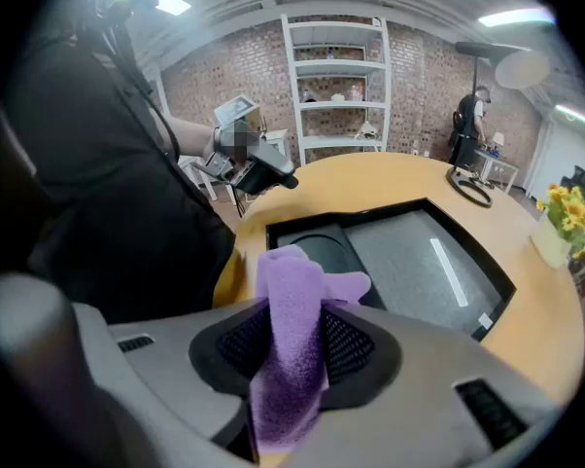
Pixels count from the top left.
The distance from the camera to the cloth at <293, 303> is 3.9 in.
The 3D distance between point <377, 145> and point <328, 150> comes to 31.4 in.
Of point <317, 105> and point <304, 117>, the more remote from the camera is point <304, 117>.
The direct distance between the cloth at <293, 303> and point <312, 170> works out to 16.9 in.
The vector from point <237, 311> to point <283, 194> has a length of 12.2 in.
